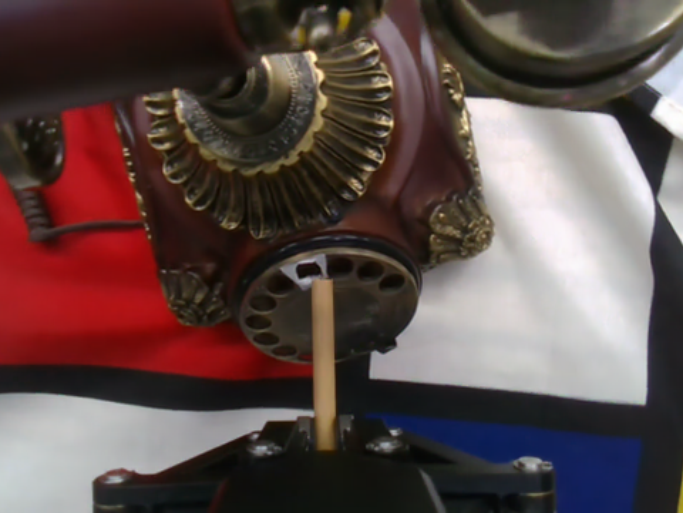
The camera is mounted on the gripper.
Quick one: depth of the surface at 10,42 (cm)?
10.8 centimetres.
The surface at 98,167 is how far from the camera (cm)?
37.7 centimetres.
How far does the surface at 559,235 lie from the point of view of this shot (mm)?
368 millimetres.
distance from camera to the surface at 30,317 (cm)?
38.6 centimetres.
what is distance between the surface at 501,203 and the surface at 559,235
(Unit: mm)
38 millimetres.
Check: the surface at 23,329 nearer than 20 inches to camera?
Yes.
